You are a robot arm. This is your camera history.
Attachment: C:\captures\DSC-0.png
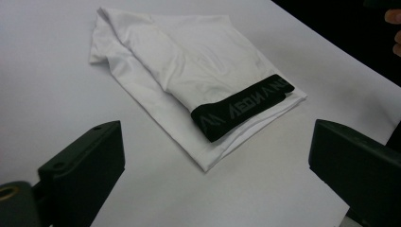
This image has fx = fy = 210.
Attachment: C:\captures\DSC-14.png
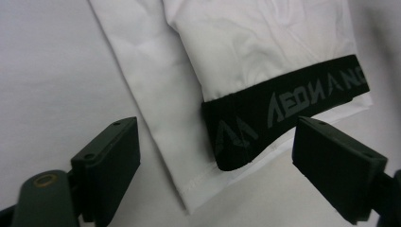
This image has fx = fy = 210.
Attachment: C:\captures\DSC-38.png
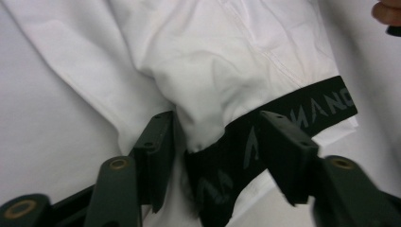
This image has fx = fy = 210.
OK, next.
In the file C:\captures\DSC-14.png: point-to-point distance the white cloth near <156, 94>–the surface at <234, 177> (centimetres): 7.0
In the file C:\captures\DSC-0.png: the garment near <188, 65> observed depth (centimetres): 29.1
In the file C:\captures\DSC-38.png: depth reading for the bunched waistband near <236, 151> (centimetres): 9.8
